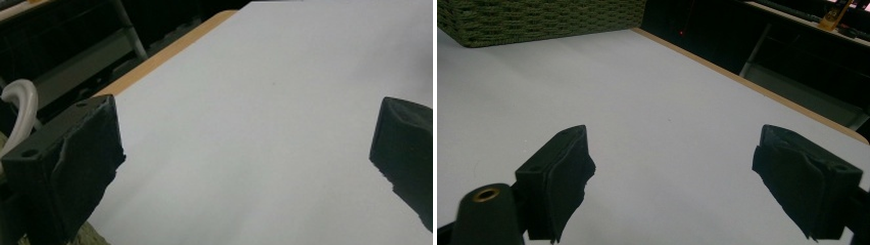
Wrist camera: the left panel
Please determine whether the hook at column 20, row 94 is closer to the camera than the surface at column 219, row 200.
Yes.

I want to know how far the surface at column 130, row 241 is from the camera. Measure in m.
Around 0.238 m.

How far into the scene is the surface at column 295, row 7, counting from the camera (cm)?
Maybe 57.1 cm.

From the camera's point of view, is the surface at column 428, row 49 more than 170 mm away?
Yes.

